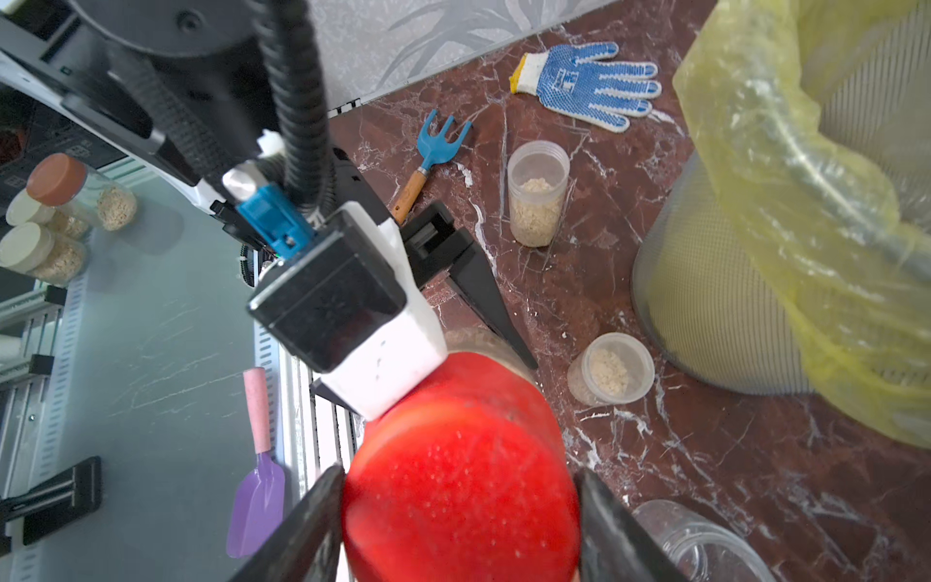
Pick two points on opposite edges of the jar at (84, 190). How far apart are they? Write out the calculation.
True span ≈ 8.7 cm
Edges: (72, 216), (95, 170)
Apparent span = √((95 - 72)² + (216 - 170)²) = 51 px
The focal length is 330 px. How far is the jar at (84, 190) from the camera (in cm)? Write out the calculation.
Distance = focal length × true span / apparent span = 330 × 8.7 / 51 = 56.3 cm
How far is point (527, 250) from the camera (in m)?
0.45
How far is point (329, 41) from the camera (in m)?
0.58
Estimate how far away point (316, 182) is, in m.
0.09
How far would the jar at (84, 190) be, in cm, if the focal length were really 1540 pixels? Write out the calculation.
Distance = focal length × true span / apparent span = 1540 × 8.7 / 51 = 262.7 cm
